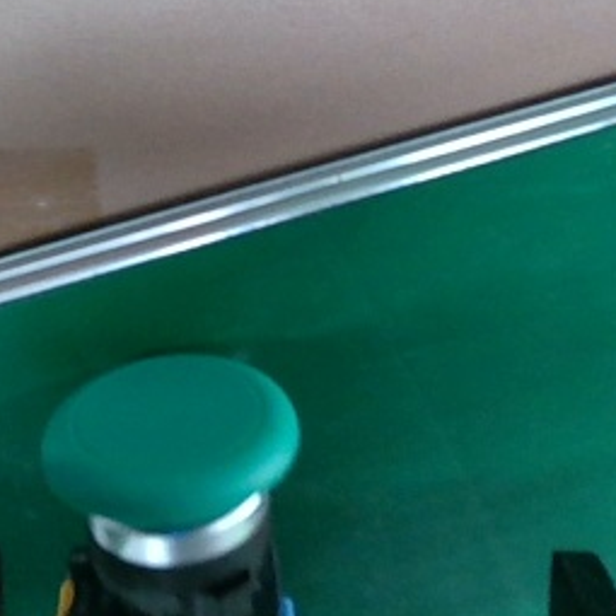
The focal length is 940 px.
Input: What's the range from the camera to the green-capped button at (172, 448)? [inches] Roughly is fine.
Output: 6 in
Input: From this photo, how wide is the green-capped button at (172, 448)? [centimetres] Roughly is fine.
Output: 4 cm
